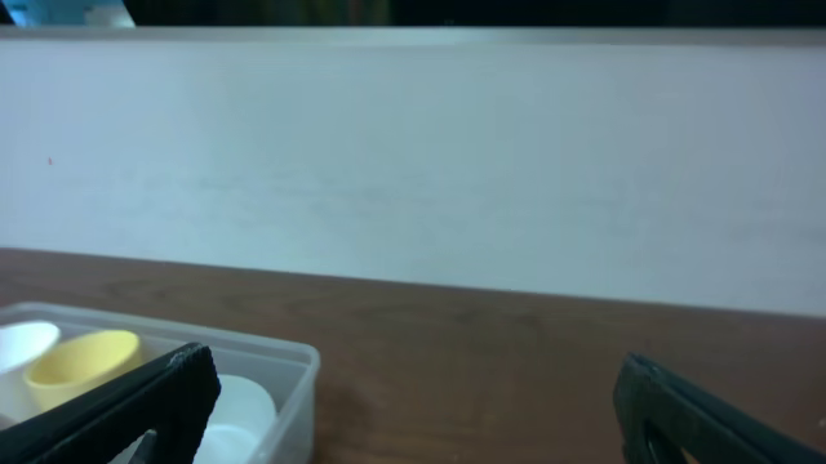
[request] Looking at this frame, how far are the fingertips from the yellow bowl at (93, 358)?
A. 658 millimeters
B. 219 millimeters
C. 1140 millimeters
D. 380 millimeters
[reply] D
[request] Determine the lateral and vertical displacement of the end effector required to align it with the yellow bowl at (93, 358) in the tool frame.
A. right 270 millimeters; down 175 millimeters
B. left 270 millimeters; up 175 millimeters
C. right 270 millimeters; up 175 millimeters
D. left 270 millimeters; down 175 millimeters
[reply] D
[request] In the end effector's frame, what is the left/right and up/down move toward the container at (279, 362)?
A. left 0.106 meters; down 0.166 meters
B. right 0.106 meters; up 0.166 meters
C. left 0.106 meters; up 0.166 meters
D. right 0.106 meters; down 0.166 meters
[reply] A
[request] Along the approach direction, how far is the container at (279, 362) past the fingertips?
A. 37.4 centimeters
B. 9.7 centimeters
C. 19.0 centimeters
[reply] C
